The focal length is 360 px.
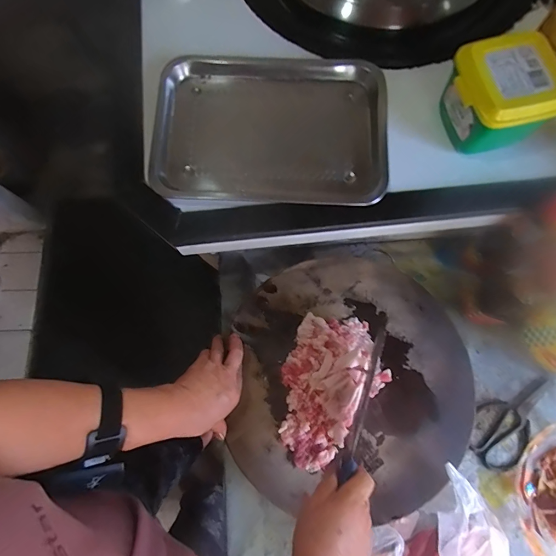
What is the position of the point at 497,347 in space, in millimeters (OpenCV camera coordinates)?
(367, 117, 608)

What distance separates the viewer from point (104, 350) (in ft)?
4.33

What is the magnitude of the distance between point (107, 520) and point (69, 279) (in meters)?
1.07

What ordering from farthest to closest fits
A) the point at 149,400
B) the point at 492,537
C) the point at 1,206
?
the point at 1,206, the point at 492,537, the point at 149,400

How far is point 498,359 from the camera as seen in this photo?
60.2 cm

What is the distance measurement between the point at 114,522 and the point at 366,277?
44.4cm

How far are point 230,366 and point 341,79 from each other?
440mm

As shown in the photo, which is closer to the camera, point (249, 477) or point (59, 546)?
point (59, 546)

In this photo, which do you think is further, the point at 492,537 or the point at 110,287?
the point at 110,287

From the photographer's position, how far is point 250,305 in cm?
57.0

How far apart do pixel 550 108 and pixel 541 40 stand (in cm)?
8.8

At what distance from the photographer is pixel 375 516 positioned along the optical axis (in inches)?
19.36

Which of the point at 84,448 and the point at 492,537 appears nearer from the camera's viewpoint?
the point at 84,448

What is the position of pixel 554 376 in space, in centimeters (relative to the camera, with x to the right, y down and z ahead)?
(44.7, 15.9, 58.8)

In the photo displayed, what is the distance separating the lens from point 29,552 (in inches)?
8.34

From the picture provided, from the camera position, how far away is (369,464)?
0.51 m

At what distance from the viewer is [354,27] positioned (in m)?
0.59

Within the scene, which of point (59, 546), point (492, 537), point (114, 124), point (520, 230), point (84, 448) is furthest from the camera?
point (114, 124)

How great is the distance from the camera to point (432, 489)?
500mm

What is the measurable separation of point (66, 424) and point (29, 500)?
0.10 m

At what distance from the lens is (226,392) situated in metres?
0.46

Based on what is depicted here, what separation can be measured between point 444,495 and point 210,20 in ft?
2.60

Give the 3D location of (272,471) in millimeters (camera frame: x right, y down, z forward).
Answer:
(-8, 270, 505)
